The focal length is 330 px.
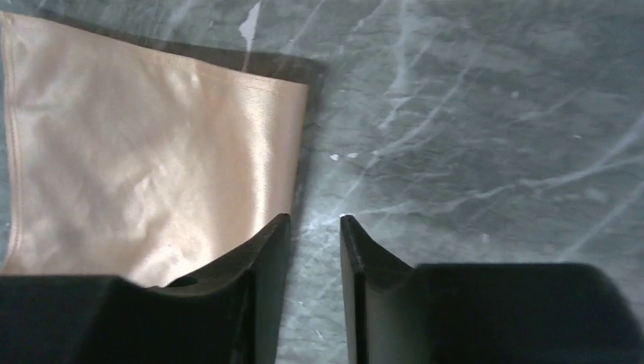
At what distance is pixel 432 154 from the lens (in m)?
0.177

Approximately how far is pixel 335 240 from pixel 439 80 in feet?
0.354

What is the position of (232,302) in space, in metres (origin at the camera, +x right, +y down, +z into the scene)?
(-0.018, 0.023, 0.062)

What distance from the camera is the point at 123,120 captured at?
0.233m

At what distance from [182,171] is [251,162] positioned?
0.181 feet

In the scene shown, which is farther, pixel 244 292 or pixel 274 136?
pixel 274 136

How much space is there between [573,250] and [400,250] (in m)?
0.087

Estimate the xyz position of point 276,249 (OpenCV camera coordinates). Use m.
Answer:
(-0.017, 0.023, 0.112)

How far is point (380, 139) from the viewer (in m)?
0.183

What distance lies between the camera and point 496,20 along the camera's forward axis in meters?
0.156

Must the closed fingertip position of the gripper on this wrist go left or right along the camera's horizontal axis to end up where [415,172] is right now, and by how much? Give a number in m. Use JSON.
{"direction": "right", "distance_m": 0.054}

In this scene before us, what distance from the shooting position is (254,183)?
8.33 inches

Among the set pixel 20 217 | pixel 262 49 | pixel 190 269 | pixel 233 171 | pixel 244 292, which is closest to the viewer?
pixel 244 292

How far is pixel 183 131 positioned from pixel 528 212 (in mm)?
213

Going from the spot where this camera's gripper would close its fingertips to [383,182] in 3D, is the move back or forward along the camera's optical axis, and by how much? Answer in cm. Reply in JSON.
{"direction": "forward", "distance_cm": 3.8}

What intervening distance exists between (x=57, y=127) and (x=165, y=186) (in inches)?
4.22

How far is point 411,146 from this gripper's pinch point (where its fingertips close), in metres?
0.070

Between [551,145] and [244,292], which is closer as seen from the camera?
[244,292]

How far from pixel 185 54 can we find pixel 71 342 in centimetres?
21.3

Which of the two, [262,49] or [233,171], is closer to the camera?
[262,49]

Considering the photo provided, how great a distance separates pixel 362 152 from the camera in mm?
187

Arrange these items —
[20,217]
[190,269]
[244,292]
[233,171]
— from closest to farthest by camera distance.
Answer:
[244,292] < [233,171] < [190,269] < [20,217]

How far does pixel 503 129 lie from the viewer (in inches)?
6.48

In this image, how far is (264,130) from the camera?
19.9cm

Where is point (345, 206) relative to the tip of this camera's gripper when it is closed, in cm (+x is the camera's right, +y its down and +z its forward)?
(1.6, -0.3, 4.8)

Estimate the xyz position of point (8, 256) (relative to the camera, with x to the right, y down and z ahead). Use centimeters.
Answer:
(-29.6, 7.1, 30.2)

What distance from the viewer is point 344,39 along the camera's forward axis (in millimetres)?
178
